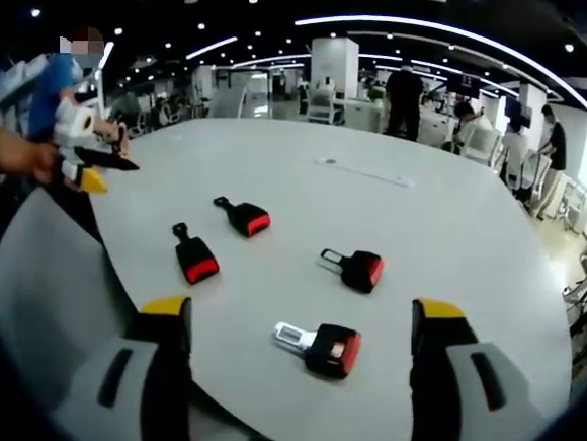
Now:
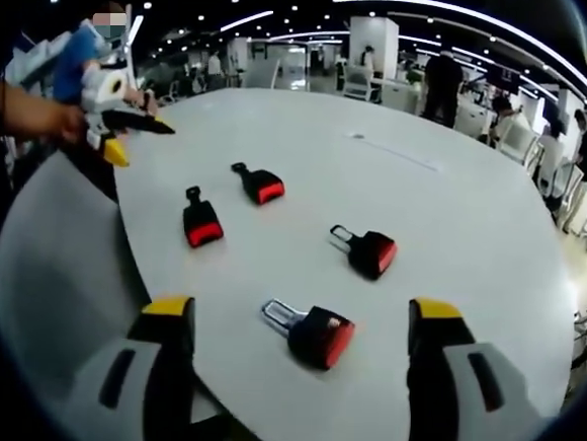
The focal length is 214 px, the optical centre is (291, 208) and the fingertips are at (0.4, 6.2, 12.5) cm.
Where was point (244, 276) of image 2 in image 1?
[248, 306]
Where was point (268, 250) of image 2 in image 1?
[265, 280]
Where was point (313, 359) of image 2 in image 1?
[328, 370]
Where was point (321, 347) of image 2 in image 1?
[335, 358]
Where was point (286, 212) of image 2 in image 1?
[275, 242]
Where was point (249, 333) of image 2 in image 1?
[263, 356]
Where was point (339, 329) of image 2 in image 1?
[348, 341]
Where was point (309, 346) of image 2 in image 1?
[323, 359]
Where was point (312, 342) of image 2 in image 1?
[325, 355]
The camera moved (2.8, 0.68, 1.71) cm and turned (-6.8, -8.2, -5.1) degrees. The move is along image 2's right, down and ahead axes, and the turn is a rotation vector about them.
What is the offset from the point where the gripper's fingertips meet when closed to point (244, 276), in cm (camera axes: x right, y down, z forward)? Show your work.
Same point in image 1: (248, 306)
Lens distortion: too large to triangulate
Depth by eye ≈ 23.8 cm
Right of the camera ≈ -5.5 cm
Down from the camera ≈ 7.9 cm
Offset = (right, down, depth) − fingertips = (-5.5, 7.9, 23.8) − (0.4, 6.2, 12.5) = (-5.9, 1.7, 11.3) cm
Between the fingers? no
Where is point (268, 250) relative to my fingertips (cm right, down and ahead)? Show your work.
Same point in image 1: (265, 280)
Lens distortion: small
With the camera's turn undone = (265, 280) rotated by (6.8, 8.2, 5.1) degrees = (291, 251)
Shift in x = 291 − 268 = 23 px
Pixels from centre = 291 − 291 = 0 px
Depth = (focal length × move right − pixels from centre × move ahead) / shift = (214 × 2.8 − 0 × 1.71) / 23 = (599.2 − 0) / 23 = 599.2 / 23 = 26.1 cm
Right of the camera = (x − centre x) × depth / focal length = (268 − 291) × 26.1 / 214 = -2.8 cm
Down from the camera = (y − centre y) × depth / focal length = (250 − 208) × 26.1 / 214 = 5.1 cm
Offset = (right, down, depth) − fingertips = (-2.8, 5.1, 26.1) − (0.4, 6.2, 12.5) = (-3.2, -1.1, 13.6) cm
Between the fingers? no
